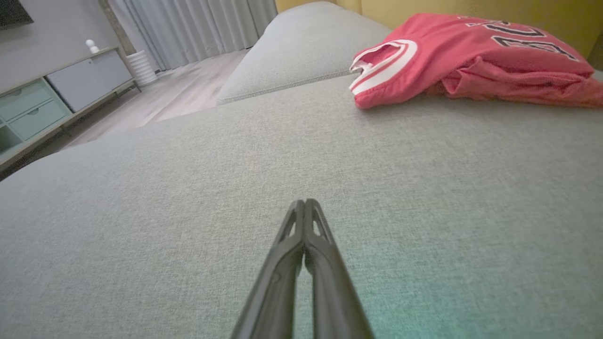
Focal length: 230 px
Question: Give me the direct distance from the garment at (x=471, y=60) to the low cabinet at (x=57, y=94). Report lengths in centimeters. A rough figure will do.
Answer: 267 centimeters.

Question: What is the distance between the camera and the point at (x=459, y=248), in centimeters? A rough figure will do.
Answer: 13 centimeters.

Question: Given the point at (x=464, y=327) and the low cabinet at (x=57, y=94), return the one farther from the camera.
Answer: The low cabinet at (x=57, y=94).

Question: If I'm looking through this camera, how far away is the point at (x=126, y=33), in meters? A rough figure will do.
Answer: 2.76 meters.

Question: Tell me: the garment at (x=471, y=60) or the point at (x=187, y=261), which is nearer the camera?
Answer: The point at (x=187, y=261).

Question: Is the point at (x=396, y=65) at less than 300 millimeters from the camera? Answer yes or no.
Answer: Yes.

